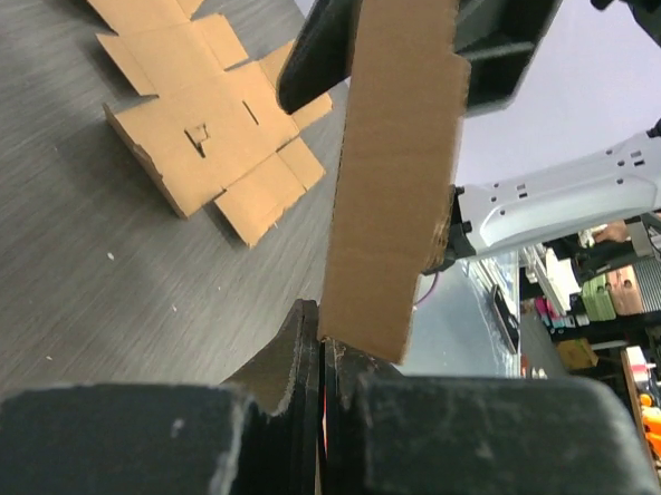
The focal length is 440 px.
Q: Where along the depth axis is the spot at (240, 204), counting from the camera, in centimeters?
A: I'd estimate 42.9 centimeters.
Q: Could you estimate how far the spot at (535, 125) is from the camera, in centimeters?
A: That's 70.7 centimeters.
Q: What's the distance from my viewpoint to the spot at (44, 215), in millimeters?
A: I'd say 287 millimeters.
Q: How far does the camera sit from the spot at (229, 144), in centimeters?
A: Around 44.7 centimeters.
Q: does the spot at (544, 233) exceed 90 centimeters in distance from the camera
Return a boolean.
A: false
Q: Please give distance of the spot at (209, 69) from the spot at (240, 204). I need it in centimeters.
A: My estimate is 15.2 centimeters.
